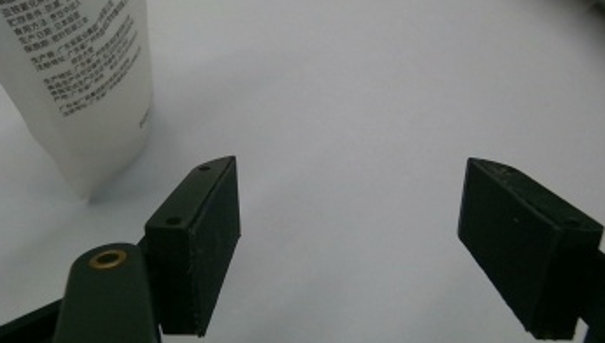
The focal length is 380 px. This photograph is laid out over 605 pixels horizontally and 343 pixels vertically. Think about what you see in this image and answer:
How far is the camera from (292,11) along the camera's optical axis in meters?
0.270

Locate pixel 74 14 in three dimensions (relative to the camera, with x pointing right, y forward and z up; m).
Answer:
(-0.070, 0.118, 0.048)

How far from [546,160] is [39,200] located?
0.283m

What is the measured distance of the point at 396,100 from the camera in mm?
242

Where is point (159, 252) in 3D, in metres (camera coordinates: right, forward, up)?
(-0.027, 0.071, -0.015)

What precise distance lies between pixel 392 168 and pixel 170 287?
0.532 feet

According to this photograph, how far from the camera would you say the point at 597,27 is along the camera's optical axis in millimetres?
332

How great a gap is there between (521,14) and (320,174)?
0.253 metres

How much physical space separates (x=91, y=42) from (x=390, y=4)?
23.3cm

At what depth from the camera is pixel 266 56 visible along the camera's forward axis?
242 millimetres

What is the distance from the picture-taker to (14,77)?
115 millimetres

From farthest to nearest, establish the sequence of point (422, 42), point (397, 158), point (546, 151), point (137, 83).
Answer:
point (422, 42) > point (546, 151) > point (397, 158) > point (137, 83)

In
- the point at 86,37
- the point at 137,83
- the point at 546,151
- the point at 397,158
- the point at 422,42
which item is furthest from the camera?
the point at 422,42

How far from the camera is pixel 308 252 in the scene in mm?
180

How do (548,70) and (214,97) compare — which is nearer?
(214,97)

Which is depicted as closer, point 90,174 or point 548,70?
point 90,174

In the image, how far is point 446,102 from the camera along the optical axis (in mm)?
249

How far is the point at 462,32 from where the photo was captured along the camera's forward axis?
29.2cm

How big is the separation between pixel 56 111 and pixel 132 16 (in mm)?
46

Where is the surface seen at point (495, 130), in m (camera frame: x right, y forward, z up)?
(0.126, 0.244, 0.027)

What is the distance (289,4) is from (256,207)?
16.2 cm

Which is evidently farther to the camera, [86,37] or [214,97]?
[214,97]

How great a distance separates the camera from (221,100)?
0.218 meters
